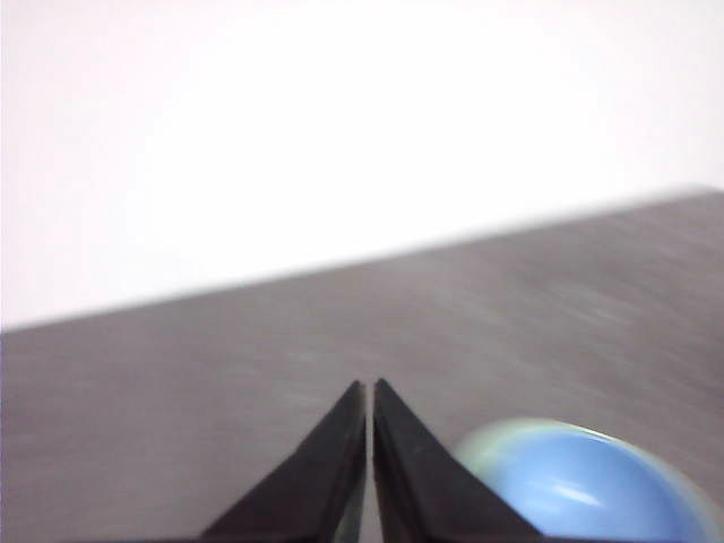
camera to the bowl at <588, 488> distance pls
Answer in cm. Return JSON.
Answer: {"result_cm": 42.6}
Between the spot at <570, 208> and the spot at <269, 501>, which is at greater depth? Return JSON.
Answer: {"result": "spot at <570, 208>"}
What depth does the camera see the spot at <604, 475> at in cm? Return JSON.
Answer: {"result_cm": 42.5}
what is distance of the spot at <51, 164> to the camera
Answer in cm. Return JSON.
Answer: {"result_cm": 59.1}
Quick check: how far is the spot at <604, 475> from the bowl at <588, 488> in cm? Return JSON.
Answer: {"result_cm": 1.7}
